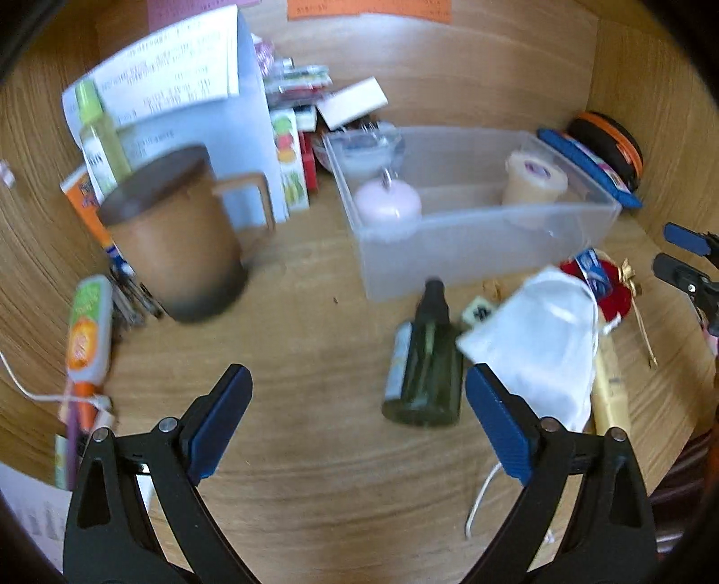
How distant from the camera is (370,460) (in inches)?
5.26

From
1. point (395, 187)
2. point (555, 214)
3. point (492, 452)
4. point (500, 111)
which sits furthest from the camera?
point (500, 111)

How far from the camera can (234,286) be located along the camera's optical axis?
20.0 centimetres

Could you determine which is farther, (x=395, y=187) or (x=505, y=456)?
(x=395, y=187)

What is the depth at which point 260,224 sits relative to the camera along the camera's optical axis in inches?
10.70

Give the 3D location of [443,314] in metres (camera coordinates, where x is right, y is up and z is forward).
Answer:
(0.049, -0.013, 0.155)

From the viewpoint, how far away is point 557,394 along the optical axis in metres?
0.105

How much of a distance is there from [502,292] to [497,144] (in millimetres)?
211

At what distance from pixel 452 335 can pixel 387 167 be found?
213mm

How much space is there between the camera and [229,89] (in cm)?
13.0

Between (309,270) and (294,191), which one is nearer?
(309,270)

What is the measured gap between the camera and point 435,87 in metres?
0.296

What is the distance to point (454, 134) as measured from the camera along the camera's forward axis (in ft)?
0.831

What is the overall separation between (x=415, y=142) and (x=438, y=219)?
162mm

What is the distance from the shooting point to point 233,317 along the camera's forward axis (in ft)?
0.652

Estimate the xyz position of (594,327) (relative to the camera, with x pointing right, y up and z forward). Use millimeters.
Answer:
(134, -21, 115)

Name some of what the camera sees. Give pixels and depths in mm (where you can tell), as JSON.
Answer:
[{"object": "white drawstring pouch", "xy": [539, 341], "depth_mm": 120}, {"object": "lidded brown mug", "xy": [179, 234], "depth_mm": 138}, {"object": "orange-and-green tube", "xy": [84, 332]}, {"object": "dark green bottle", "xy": [424, 368], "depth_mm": 130}]

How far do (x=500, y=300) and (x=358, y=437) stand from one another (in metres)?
0.130
